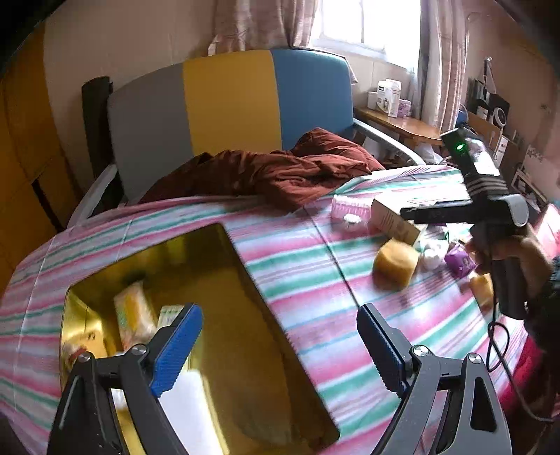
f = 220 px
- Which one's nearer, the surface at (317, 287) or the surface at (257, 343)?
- the surface at (257, 343)
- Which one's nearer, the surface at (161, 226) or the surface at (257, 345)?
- the surface at (257, 345)
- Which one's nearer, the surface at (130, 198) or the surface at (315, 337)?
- the surface at (315, 337)
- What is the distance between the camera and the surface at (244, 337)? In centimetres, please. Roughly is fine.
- about 22 cm
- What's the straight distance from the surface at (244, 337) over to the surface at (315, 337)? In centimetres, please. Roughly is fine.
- about 8 cm
